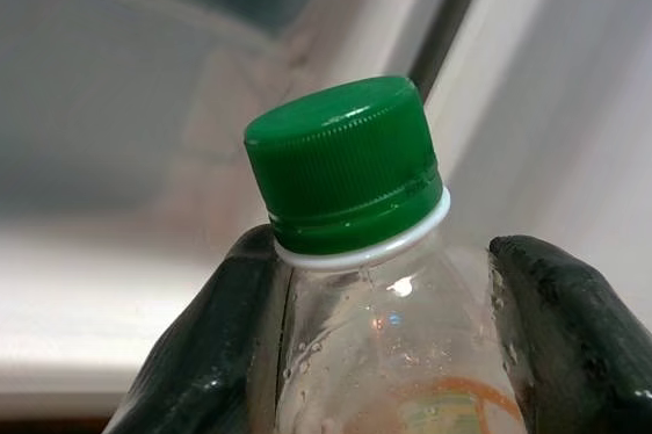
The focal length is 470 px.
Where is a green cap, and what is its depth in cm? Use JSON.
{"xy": [341, 156], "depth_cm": 6.5}
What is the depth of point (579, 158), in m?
0.168
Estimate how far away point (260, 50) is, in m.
0.390
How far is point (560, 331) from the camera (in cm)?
6.8
